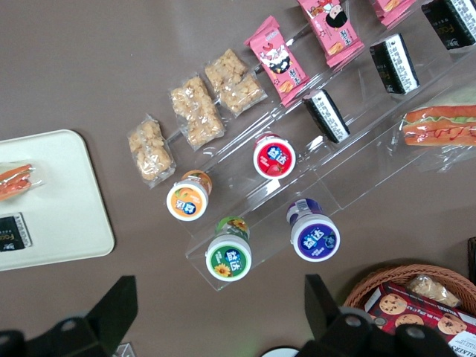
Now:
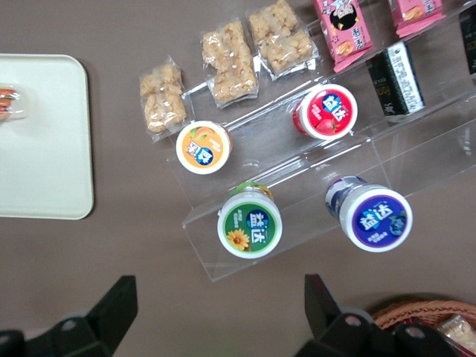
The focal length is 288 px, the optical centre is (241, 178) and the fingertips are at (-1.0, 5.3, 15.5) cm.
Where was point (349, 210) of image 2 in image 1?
[294, 237]
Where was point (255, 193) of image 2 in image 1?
[228, 235]
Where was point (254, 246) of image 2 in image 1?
[234, 272]
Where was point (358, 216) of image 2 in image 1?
[301, 240]
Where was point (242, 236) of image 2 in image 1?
[224, 268]
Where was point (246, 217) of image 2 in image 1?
[224, 255]
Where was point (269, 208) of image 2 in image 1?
[239, 246]
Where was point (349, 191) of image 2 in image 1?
[296, 220]
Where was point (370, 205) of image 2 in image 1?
[308, 232]
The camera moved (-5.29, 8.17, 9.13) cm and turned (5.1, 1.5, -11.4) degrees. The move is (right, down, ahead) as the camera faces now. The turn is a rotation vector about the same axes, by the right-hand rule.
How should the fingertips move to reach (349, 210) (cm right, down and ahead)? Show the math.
In image 1: (294, 237)
Lens distortion: small
Corrected for the turn = (294, 237) rotated by (-5.1, -1.5, 11.4) degrees = (272, 273)
Shift in x = 272 − 349 = -77 px
Pixels from centre = 272 − 241 = 31 px
Depth = (focal length × move right − pixels from centre × move ahead) ÷ shift = (288 × (-5.29) − 31 × 9.13) ÷ (-77) = (-1523.52 − 283.03) ÷ (-77) = -1806.55 ÷ (-77) = 23.5 cm
Right of the camera = (x − centre x) × depth ÷ focal length = (349 − 241) × 23.5 ÷ 288 = 8.8 cm
Down from the camera = (y − centre y) × depth ÷ focal length = (210 − 178) × 23.5 ÷ 288 = 2.6 cm
From the fingertips = (right, down, depth) − fingertips = (8.8, 2.6, 23.5) − (-1.0, 5.3, 15.5) = (9.8, -2.7, 8.0) cm
Would closing now pinch that exact spot? no
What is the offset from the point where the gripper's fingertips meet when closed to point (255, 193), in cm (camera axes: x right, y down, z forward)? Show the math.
In image 1: (228, 235)
Lens distortion: small
Corrected for the turn = (228, 235) rotated by (-5.1, -1.5, 11.4) degrees = (206, 258)
Shift in y = 258 − 193 = 65 px
Pixels from centre = 258 − 178 = 80 px
Depth = (focal length × move down − pixels from centre × move ahead) ÷ shift = (288 × 8.17 − 80 × 9.13) ÷ 65 = (2352.96 − 730.4) ÷ 65 = 1622.56 ÷ 65 = 25.0 cm
Right of the camera = (x − centre x) × depth ÷ focal length = (255 − 241) × 25.0 ÷ 288 = 1.2 cm
Down from the camera = (y − centre y) × depth ÷ focal length = (193 − 178) × 25.0 ÷ 288 = 1.3 cm
From the fingertips = (right, down, depth) − fingertips = (1.2, 1.3, 25.0) − (-1.0, 5.3, 15.5) = (2.2, -4.0, 9.5) cm
Would closing now pinch that exact spot? no
